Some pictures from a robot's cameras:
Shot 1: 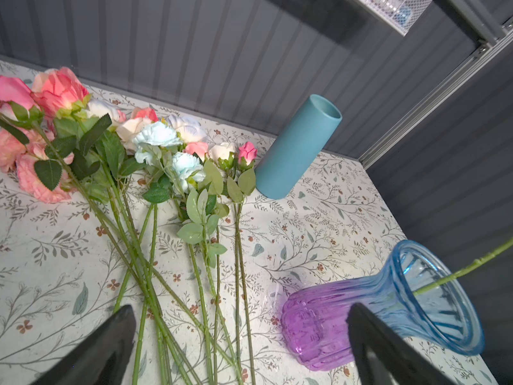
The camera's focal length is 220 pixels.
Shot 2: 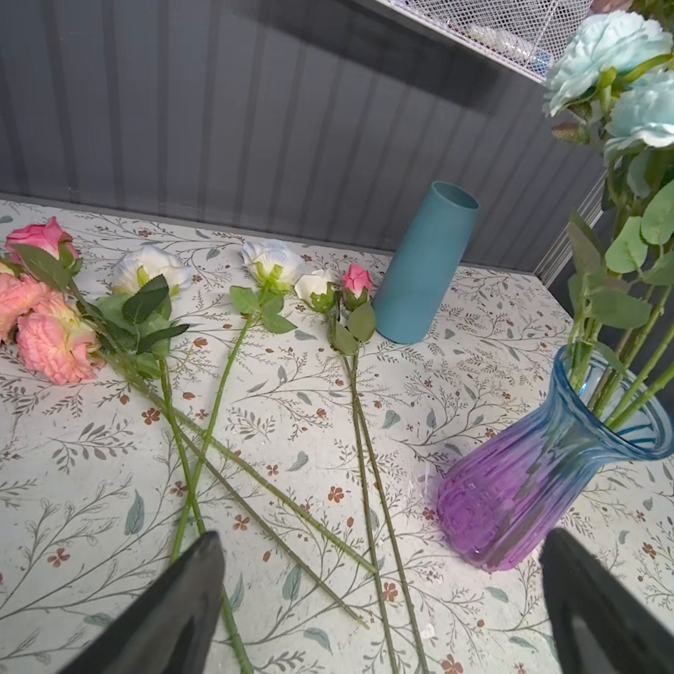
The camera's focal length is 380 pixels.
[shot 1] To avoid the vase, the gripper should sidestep left.
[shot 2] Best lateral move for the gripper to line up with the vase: right.
